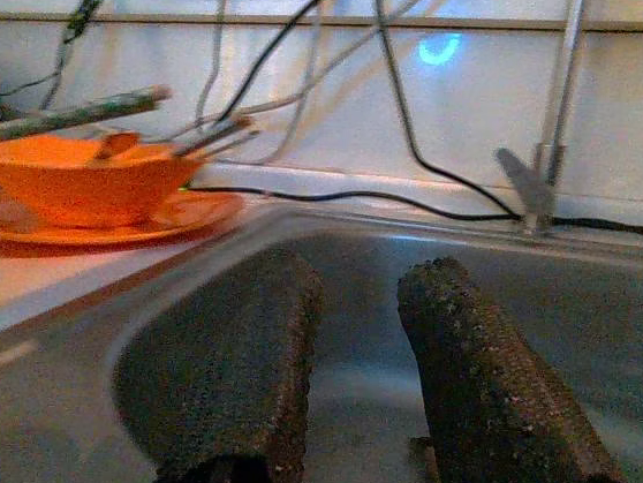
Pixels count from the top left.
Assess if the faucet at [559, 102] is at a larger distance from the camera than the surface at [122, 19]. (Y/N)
N.
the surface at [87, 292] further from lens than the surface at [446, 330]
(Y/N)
Y.
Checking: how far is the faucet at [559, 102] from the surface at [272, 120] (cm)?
29.2 cm.
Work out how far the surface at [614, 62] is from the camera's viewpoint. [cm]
44.1 cm.
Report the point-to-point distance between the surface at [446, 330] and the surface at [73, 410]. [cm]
13.6 cm.
